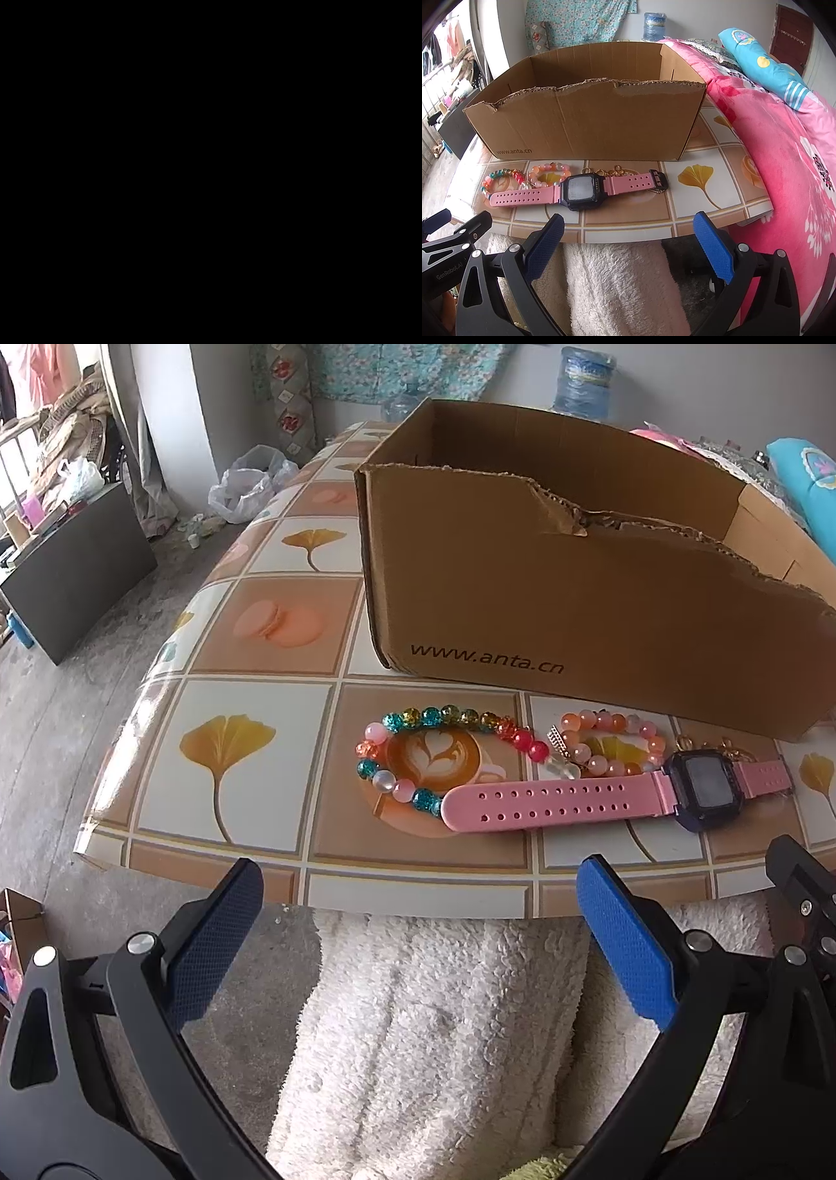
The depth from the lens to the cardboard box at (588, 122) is 15.4 centimetres.
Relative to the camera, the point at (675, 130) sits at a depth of 16.7 centimetres.
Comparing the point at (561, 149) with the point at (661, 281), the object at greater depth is the point at (561, 149).
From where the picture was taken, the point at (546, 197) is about 16.7 centimetres away.
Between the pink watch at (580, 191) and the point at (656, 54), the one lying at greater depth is the point at (656, 54).
